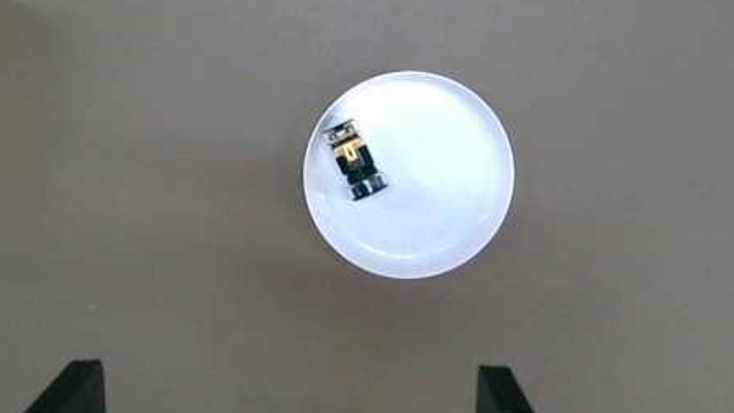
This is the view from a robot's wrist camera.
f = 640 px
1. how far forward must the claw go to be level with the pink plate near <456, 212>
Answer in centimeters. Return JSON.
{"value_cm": 40.8}
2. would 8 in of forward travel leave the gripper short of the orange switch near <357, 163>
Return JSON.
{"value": true}
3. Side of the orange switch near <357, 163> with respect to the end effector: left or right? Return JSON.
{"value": "right"}
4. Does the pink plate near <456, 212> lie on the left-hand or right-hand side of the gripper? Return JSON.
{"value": "right"}
